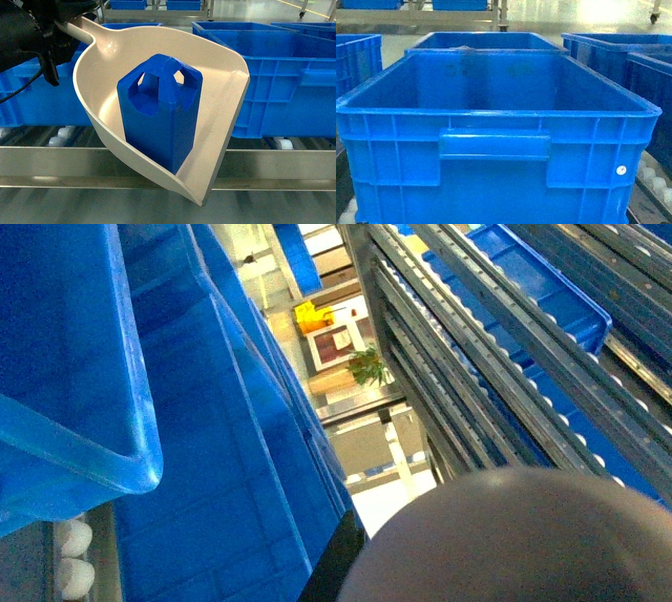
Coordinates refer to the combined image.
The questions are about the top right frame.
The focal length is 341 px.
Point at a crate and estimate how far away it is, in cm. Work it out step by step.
Pixel: (493, 156)
Endpoints: (344, 145), (643, 150)
Size in the image = √((643 − 344)² + (150 − 145)²) = 299 px
Actual size ≈ 29.6 cm
Distance from the camera = focal length × actual size ÷ size in the image = 341 × 29.6 ÷ 299 = 33.8 cm
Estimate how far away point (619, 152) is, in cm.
33.5
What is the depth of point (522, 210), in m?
0.363
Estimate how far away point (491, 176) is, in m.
0.343
